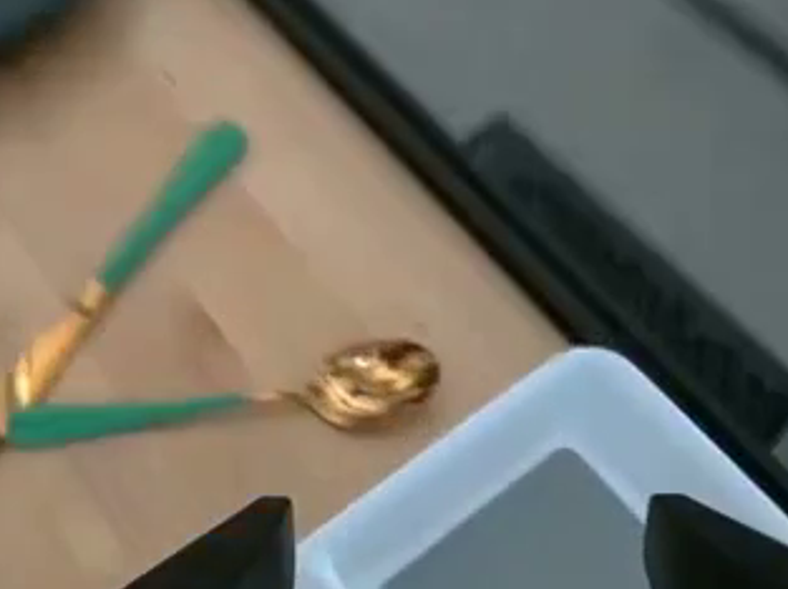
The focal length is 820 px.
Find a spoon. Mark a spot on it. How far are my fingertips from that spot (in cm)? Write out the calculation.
Where the fingertips would meet: pixel (470, 527), depth ≈ 10.9 cm
Spoon: pixel (373, 381), depth ≈ 32.3 cm
Ahead = object depth − fingertip depth = 32.3 − 10.9 = 21.4 cm
Right of the fingertips ≈ -1.7 cm
Down from the fingertips ≈ -2.1 cm
Total distance = √(ahead² + right² + down²) = √(21.4² + (-1.7)² + (-2.1)²) = 21.6 cm
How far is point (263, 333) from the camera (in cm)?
33.5
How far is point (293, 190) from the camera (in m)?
0.37
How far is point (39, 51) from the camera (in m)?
0.40
